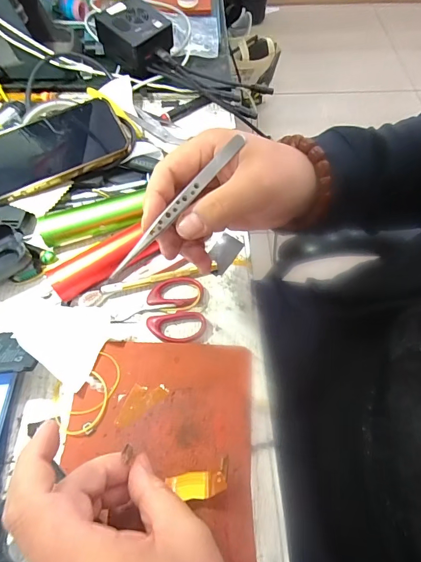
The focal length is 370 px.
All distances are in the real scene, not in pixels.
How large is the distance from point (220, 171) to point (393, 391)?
0.689 feet

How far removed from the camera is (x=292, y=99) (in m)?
1.865

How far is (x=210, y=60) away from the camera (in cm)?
56.3

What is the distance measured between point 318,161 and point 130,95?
335mm

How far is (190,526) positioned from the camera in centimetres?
19.8

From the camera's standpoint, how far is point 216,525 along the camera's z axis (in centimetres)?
25.0

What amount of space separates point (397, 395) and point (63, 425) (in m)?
0.265

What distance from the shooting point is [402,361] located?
281 mm

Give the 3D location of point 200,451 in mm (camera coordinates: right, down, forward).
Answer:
(-7, 123, 272)

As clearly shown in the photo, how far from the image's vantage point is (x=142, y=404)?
0.291 m

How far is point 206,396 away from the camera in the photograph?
29.2 cm

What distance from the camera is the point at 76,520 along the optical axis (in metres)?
0.167

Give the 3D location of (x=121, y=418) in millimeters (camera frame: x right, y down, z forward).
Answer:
(-65, 102, 284)

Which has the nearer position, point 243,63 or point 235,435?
point 235,435

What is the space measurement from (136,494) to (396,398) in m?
0.195

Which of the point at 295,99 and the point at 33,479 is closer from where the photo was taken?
the point at 33,479

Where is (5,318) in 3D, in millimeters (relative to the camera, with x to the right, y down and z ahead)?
(-194, 35, 369)

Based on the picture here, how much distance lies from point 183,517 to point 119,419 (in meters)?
0.099

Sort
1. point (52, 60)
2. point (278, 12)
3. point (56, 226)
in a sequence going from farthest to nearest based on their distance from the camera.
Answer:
point (278, 12), point (52, 60), point (56, 226)

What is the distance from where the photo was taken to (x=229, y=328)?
13.98 inches

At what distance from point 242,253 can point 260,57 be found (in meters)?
1.481

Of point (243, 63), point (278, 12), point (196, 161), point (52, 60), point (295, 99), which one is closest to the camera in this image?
point (196, 161)

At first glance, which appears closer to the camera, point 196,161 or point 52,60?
point 196,161
